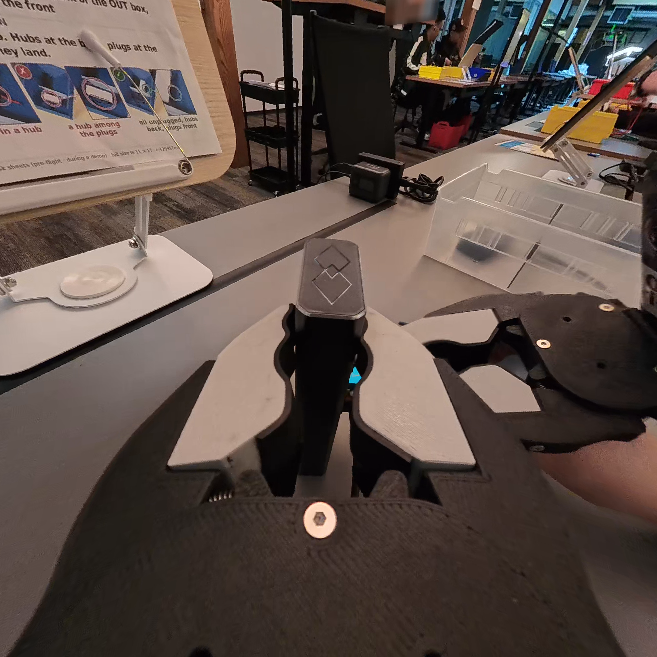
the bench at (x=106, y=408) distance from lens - 0.229 metres
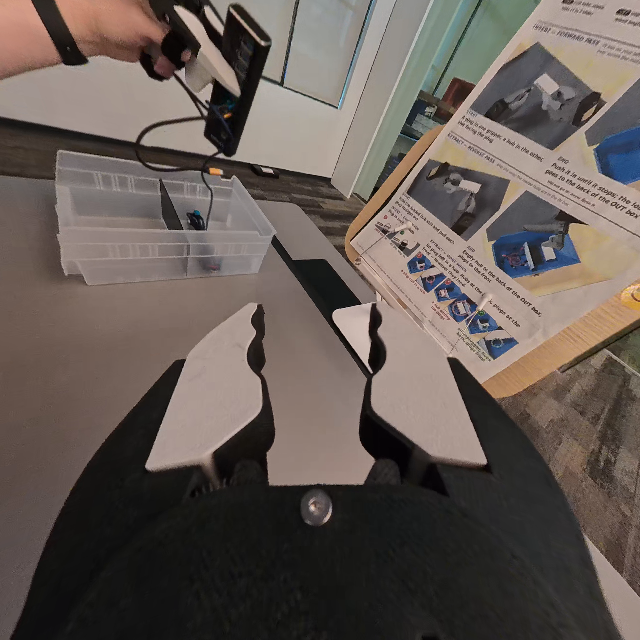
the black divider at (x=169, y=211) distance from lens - 0.492 metres
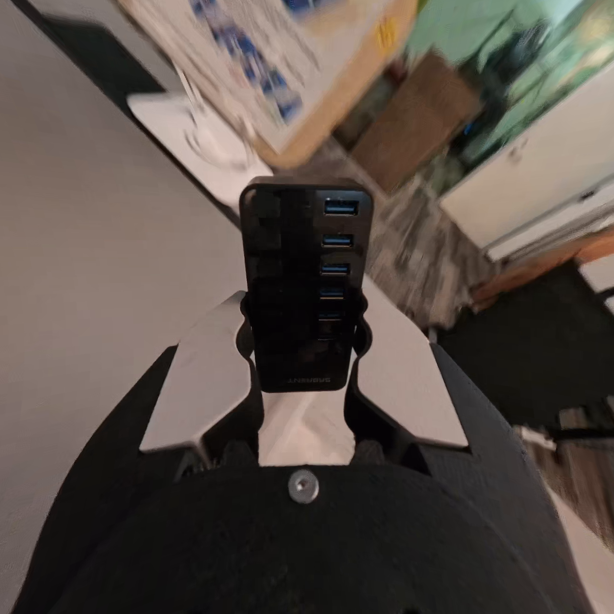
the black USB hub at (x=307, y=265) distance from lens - 0.104 metres
